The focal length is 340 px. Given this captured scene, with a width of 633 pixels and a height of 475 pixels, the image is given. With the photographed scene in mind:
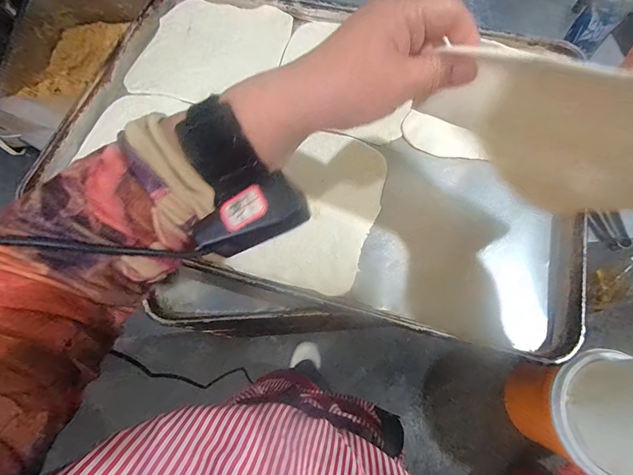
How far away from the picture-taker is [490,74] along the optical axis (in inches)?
8.03

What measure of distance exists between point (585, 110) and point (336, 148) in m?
0.250

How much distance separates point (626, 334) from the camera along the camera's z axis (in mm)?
1043

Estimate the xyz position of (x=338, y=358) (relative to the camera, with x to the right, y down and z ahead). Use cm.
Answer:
(8.4, 43.5, 124.0)

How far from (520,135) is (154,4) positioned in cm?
53.5

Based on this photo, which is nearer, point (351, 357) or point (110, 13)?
point (110, 13)

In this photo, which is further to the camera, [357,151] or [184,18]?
[184,18]

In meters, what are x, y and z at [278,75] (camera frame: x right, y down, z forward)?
(-0.022, -0.096, 0.201)

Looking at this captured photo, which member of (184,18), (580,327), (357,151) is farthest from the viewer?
(184,18)

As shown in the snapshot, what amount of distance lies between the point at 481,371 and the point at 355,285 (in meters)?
1.039

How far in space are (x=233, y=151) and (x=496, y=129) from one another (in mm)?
190

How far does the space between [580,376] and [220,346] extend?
3.545 feet

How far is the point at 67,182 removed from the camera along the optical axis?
8.20 inches

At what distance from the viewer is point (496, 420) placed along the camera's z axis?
1.093 meters

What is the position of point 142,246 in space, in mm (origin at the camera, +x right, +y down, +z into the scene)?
(-109, 5, 222)

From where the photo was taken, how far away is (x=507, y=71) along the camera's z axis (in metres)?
0.193

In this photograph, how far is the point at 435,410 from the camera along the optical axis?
117.2 cm

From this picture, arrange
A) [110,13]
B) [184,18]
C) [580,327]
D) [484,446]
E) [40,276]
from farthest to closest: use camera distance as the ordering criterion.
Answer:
[484,446], [110,13], [184,18], [580,327], [40,276]

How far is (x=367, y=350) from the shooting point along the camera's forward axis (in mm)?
1247

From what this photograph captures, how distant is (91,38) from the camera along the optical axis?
67.4cm

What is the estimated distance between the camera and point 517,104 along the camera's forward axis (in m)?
0.213

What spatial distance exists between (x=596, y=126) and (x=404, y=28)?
0.131 m

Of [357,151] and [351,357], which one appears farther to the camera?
[351,357]
